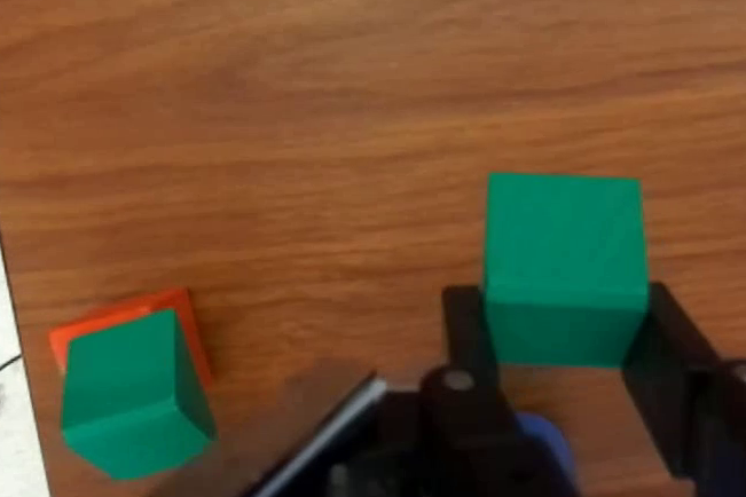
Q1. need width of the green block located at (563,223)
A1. 0.033 m

